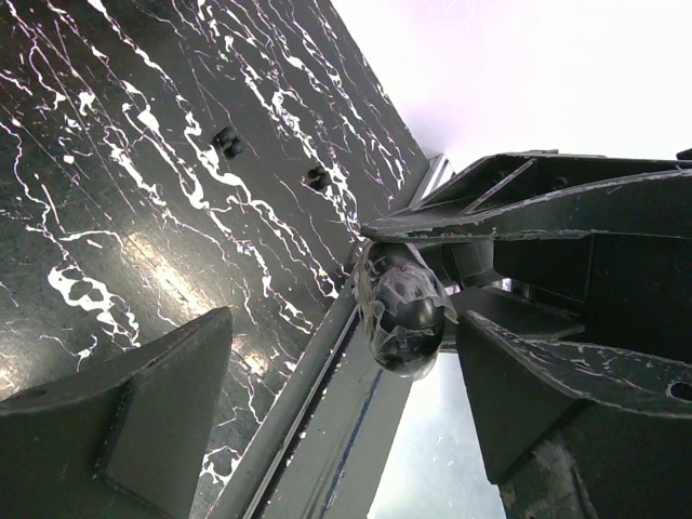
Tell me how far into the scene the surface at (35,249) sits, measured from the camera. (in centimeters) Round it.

Around 27 centimeters

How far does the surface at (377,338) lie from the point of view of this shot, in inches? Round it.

Around 5 inches

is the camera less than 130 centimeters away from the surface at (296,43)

Yes

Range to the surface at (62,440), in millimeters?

Around 61 millimeters

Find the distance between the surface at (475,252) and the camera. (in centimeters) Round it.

Around 51 centimeters

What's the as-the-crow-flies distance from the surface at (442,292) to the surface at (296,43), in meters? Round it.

Around 0.52 meters

